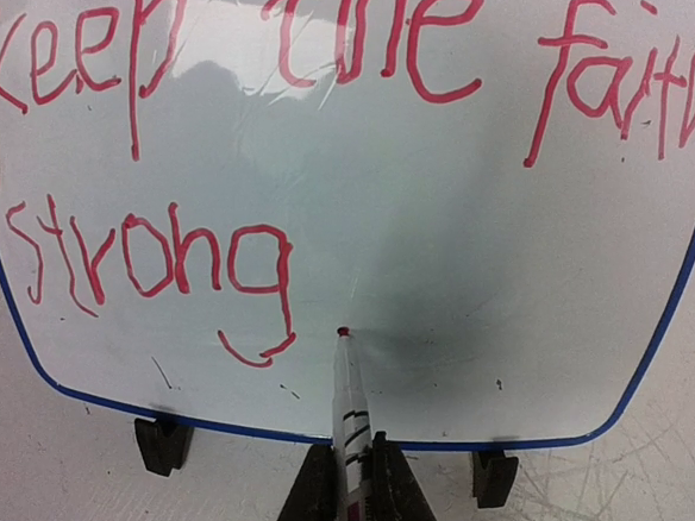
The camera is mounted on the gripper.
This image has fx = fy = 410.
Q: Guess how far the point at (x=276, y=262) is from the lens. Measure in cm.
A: 13.1 cm
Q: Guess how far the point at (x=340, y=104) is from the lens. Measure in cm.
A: 10.8 cm
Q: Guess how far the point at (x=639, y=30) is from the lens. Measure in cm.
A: 9.0 cm
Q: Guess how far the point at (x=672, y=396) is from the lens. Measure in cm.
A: 20.0 cm
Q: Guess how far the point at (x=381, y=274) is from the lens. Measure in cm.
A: 13.1 cm
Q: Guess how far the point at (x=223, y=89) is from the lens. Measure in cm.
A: 10.7 cm
